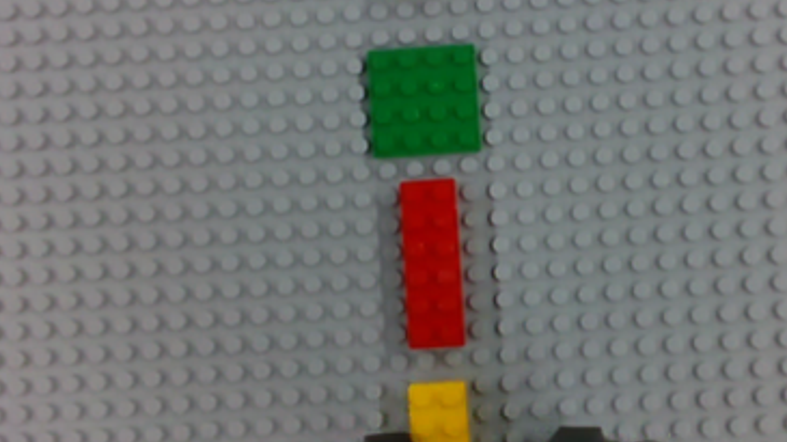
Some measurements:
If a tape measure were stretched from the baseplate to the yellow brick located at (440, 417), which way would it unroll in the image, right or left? right
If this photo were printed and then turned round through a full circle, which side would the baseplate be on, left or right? left
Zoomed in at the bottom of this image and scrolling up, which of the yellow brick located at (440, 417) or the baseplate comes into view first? the yellow brick
